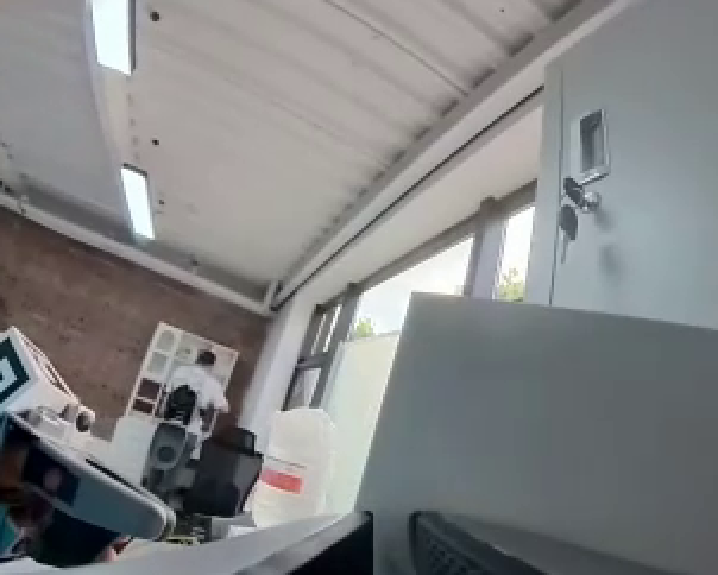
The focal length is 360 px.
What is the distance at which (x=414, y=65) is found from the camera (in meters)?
1.566

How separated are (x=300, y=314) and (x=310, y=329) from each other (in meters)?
0.192

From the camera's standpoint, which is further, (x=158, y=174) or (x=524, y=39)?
(x=158, y=174)

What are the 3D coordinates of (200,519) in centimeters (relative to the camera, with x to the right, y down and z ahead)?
(-97.9, 134.6, 180.0)

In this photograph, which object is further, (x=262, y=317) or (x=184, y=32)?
(x=262, y=317)

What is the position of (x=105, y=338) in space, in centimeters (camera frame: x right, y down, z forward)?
(-300.7, 52.3, 381.0)

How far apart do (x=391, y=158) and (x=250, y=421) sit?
9.580 feet

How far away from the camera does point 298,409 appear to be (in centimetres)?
126.8

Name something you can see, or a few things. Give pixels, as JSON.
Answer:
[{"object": "door", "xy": [702, 445]}]

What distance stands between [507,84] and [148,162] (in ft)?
9.373

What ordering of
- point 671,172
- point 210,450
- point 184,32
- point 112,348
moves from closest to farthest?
point 671,172 < point 184,32 < point 210,450 < point 112,348

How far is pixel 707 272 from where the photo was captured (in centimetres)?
16.1

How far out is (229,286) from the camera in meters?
4.481

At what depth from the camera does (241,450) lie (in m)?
2.499

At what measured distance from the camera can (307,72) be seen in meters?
1.769

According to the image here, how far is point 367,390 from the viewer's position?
229.1 centimetres

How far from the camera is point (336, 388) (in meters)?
2.788

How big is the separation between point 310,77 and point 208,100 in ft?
2.467
